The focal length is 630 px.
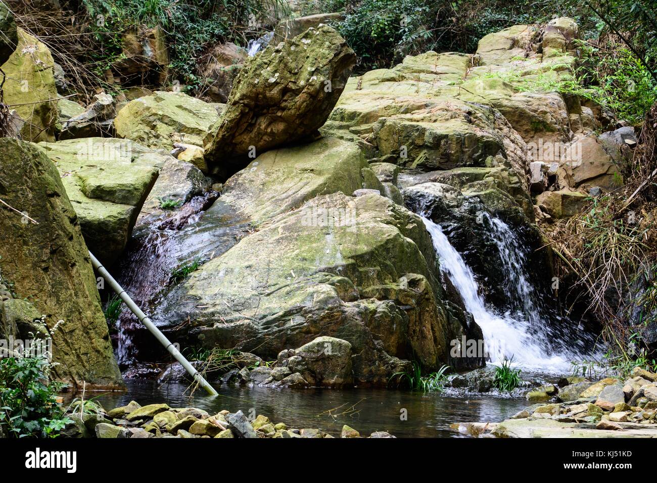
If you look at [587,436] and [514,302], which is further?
[514,302]

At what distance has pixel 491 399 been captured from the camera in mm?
5848

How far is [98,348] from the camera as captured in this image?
529 cm

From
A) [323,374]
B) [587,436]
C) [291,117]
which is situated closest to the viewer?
[587,436]

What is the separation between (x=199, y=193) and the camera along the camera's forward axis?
29.8 ft

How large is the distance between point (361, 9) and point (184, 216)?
12649 millimetres

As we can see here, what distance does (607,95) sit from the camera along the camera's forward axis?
1252 centimetres

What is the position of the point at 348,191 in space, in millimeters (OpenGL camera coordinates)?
(279, 695, -8812)

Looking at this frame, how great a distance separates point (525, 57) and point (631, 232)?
8.42 m

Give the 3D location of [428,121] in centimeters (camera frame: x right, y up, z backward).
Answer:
(187, 225, -1185)

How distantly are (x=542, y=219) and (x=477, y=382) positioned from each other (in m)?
6.12

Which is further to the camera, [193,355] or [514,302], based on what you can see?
[514,302]

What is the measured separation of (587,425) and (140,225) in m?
6.00

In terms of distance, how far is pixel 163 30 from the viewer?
15688 millimetres

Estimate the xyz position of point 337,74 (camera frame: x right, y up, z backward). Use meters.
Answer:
(0.13, 2.37, -8.96)

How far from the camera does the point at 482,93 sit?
13.7m

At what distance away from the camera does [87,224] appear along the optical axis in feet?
22.8

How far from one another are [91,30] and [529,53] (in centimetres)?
1056

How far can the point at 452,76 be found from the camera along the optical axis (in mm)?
15203

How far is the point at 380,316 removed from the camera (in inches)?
258

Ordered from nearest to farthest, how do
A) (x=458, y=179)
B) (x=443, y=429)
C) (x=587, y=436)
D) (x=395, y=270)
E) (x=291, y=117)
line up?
(x=587, y=436) → (x=443, y=429) → (x=395, y=270) → (x=291, y=117) → (x=458, y=179)

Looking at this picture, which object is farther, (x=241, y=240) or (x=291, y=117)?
(x=291, y=117)

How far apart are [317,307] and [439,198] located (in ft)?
13.2
